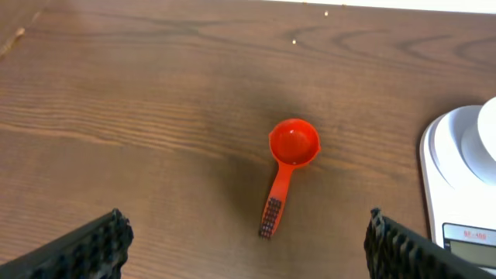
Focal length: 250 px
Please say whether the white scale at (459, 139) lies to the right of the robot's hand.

Yes

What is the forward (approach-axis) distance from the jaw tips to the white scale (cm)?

20.9

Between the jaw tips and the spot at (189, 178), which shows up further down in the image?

The jaw tips

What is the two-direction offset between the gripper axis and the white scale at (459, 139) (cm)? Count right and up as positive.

(26.1, -6.4)

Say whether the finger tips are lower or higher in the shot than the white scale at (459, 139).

Lower

